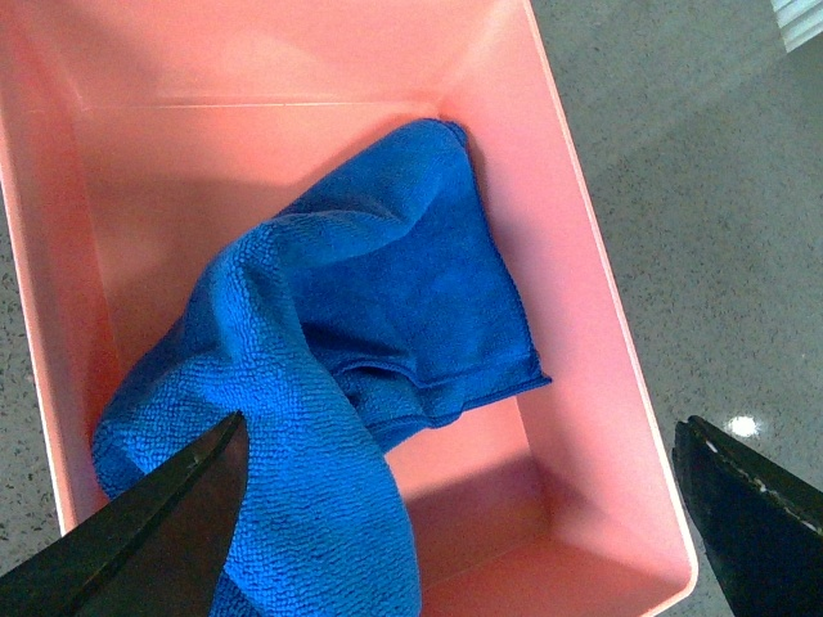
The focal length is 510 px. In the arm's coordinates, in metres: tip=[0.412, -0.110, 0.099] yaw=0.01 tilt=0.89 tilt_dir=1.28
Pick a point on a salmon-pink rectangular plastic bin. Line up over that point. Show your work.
Salmon-pink rectangular plastic bin: at (605, 386)
Spot straight below the gripper: (334, 452)
Gap right in the image ~ 0.128 m
Gap up in the image ~ 0.035 m
Image right, in the arm's axes = (cos(yaw), sin(yaw)) = (cos(0.01), sin(0.01)) = (1.000, 0.010)
Image up, in the arm's axes = (-sin(yaw), cos(yaw)) = (-0.010, 1.000)
Move = gap right * image right + gap up * image up = 0.128 * (1.000, 0.010) + 0.035 * (-0.010, 1.000) = (0.128, 0.036) m
New position = tip + move = (0.412, -0.110) + (0.128, 0.036) = (0.540, -0.074) m
Length of the move = sqrt(0.128**2 + 0.036**2) = 0.133 m
Already lined up (within 0.02 m)? 0.133 >= 0.02, so no
